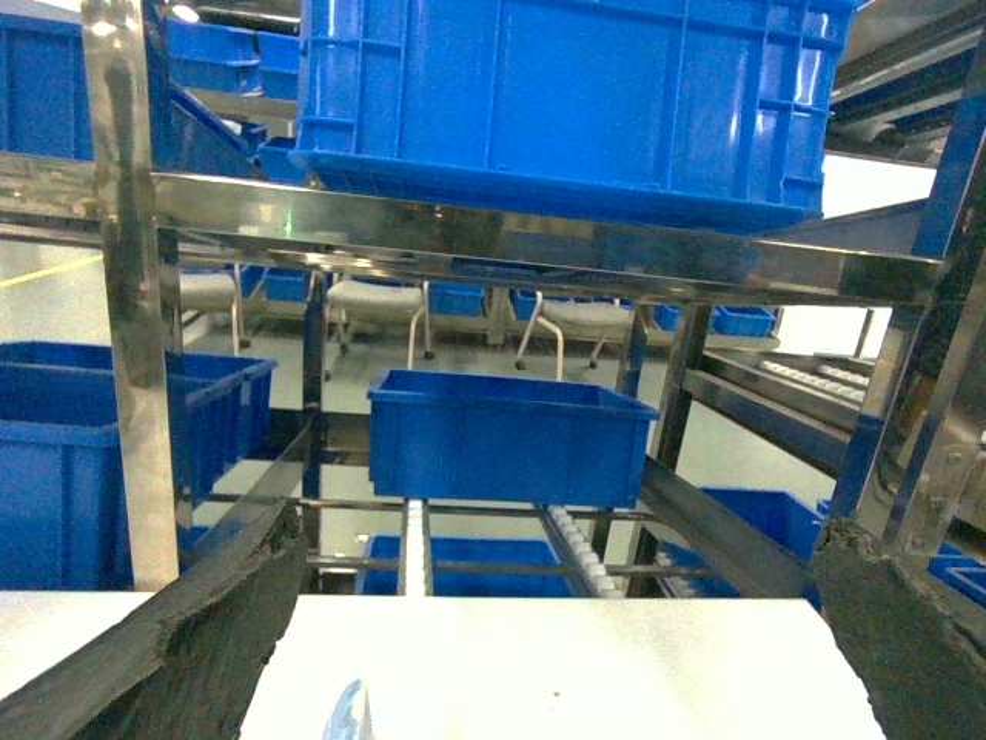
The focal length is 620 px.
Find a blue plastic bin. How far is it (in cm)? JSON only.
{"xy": [453, 435], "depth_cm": 98.8}
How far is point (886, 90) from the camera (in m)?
0.984
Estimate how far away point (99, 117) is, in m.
0.411
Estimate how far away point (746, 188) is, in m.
0.470
